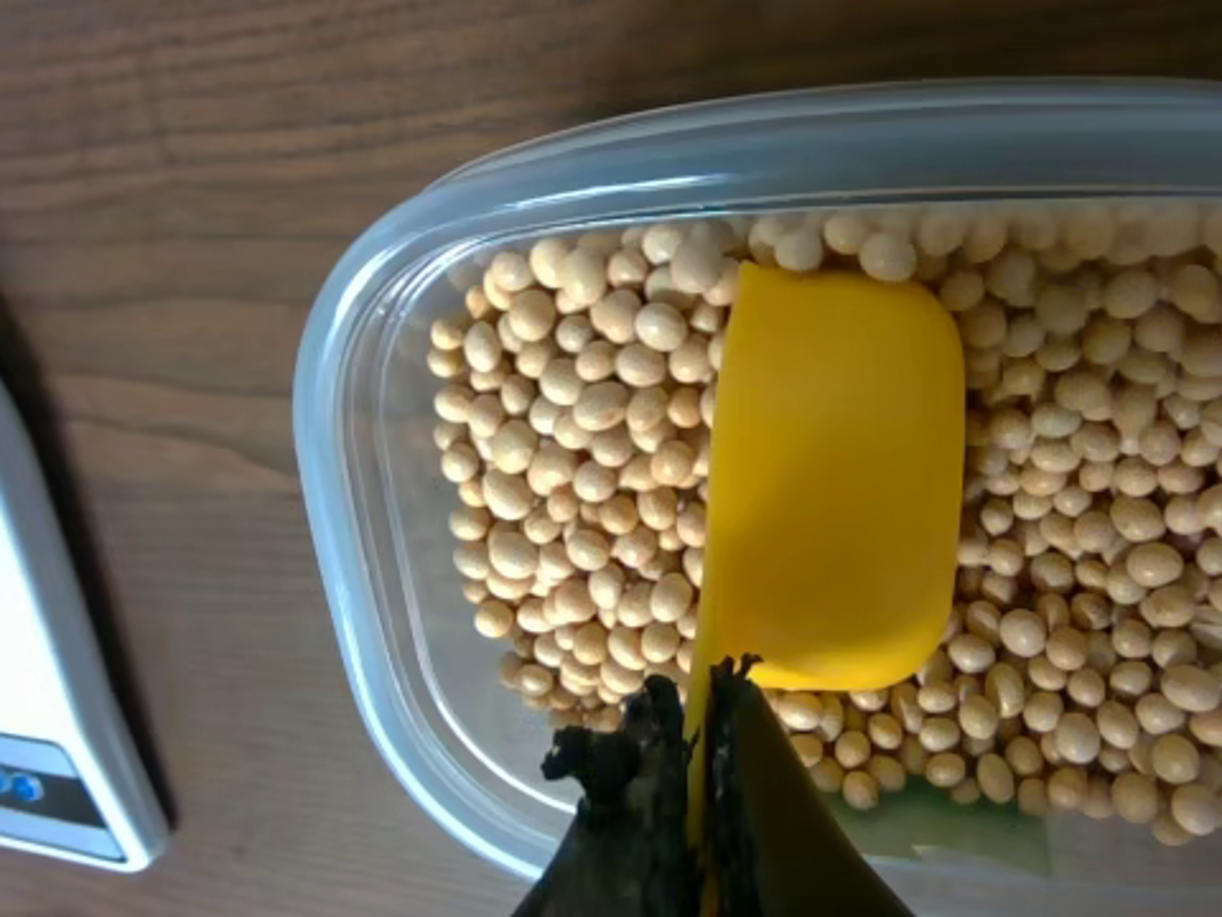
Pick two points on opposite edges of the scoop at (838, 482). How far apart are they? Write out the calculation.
Real span ≈ 3.3 cm
Opposite edges: (711, 472), (960, 492)
Span in the image = √((960 − 711)² + (492 − 472)²) = 250 px
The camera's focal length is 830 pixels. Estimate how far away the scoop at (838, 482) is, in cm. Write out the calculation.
Depth = focal length × real span / span in the image = 830 × 3.3 / 250 = 11.0 cm
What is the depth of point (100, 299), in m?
0.216
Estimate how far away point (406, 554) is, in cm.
13.7
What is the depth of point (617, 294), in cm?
12.1
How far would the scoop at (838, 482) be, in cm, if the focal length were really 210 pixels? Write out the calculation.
Depth = focal length × real span / span in the image = 210 × 3.3 / 250 = 2.8 cm
